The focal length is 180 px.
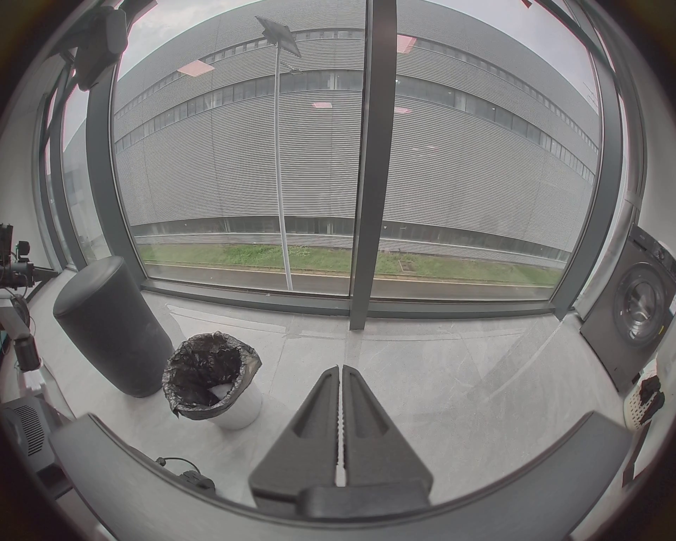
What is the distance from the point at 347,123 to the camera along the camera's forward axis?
1.698 ft

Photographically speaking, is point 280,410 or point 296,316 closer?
point 280,410

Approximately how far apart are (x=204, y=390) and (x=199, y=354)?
0.126 m

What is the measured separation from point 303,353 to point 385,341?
1.111 feet

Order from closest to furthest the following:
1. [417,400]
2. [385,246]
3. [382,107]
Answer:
1. [382,107]
2. [417,400]
3. [385,246]

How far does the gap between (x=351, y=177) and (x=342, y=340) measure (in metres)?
0.633

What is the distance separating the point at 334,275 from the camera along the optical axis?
839 millimetres

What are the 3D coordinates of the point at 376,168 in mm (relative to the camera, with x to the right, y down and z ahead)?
(108, -274, 445)

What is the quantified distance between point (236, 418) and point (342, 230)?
0.729 meters

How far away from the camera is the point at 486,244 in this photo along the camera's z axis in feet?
2.260

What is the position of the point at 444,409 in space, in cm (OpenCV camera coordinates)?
(36.1, 45.9, 46.7)

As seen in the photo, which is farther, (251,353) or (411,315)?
(411,315)

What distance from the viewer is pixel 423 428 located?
42.5cm

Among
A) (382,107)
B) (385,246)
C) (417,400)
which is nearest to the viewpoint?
(382,107)

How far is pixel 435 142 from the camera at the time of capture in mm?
510

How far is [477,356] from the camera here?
62.5 cm

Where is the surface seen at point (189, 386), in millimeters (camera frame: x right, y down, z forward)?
(-413, 322, 374)

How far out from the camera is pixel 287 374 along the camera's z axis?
592mm

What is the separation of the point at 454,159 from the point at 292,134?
1.936 ft

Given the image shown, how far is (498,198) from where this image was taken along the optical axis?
577 mm

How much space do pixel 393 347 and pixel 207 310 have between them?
91.0cm

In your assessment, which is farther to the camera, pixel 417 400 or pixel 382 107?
pixel 417 400

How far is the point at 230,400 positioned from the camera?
0.311 metres
